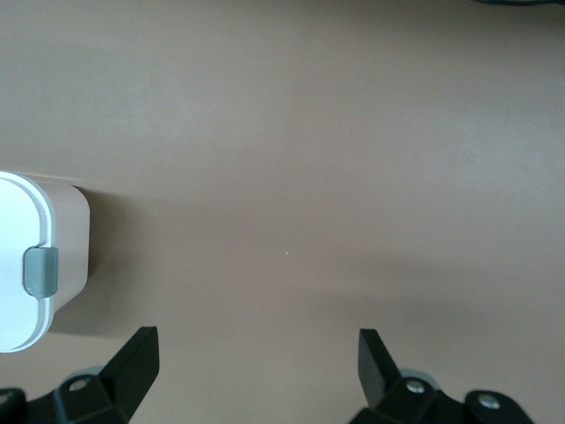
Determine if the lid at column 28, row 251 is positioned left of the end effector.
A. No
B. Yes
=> B
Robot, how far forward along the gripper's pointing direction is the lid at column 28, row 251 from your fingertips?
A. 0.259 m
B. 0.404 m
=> A
